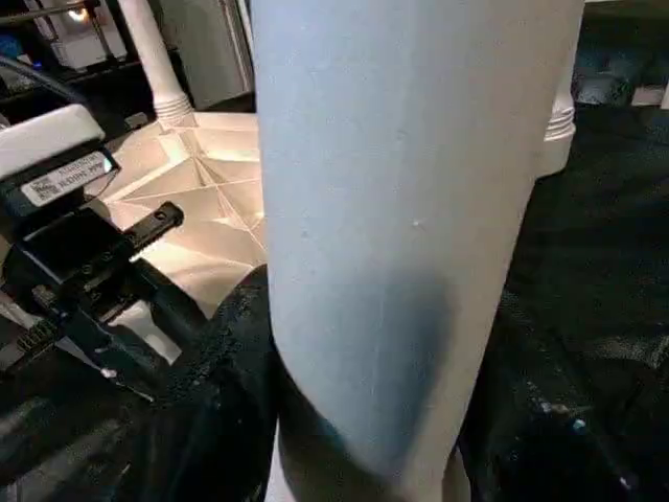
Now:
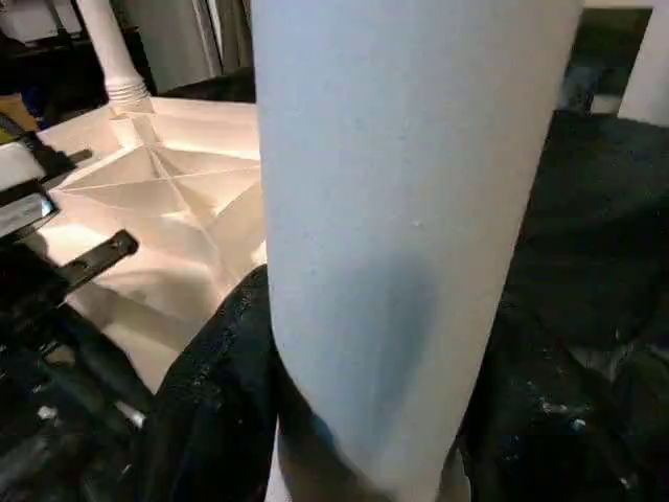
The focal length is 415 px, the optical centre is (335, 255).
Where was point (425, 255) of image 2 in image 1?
moved
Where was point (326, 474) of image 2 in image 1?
on the gripper
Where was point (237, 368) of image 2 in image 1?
on the gripper
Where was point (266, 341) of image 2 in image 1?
on the gripper
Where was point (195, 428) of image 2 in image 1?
on the gripper
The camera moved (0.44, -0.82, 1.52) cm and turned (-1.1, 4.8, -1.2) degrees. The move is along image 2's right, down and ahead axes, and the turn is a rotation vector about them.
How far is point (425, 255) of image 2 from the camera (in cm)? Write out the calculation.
Match in image 1: it moved, so can't triangulate
Estimated depth: about 5.5 cm
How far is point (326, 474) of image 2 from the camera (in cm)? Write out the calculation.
Match in image 1: it moves with the camera, so can't triangulate
Estimated depth: about 7.9 cm
